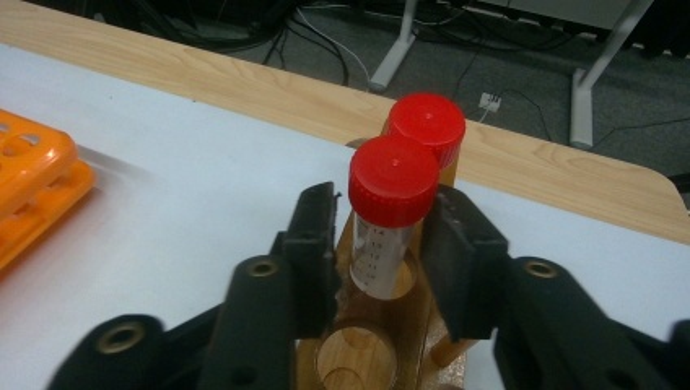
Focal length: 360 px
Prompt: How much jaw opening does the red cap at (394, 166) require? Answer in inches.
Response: 0.6 inches

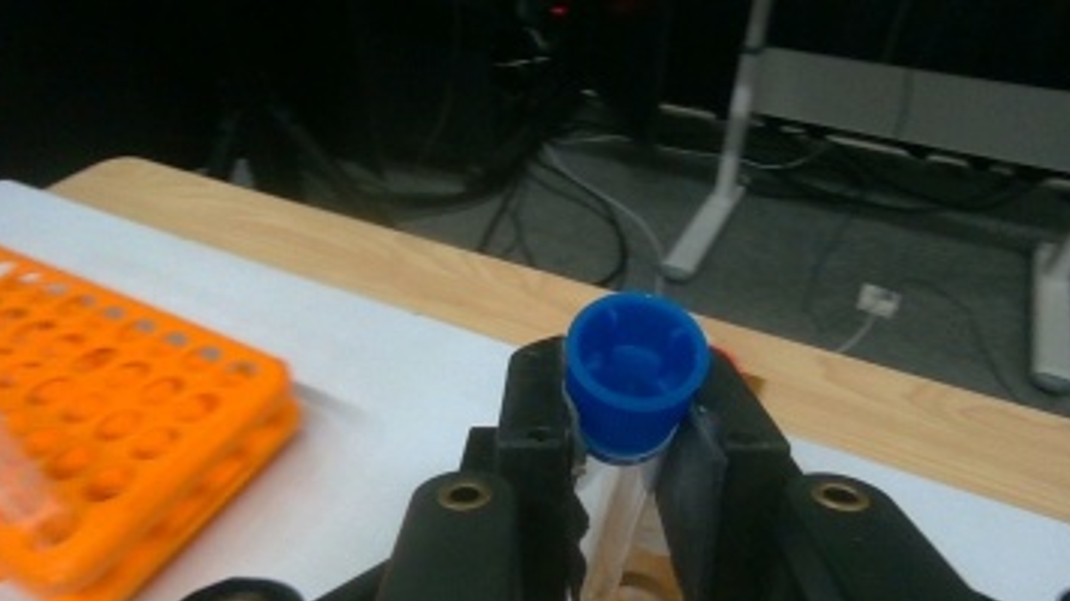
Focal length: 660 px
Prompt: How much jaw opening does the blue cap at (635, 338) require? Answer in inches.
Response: 0.7 inches

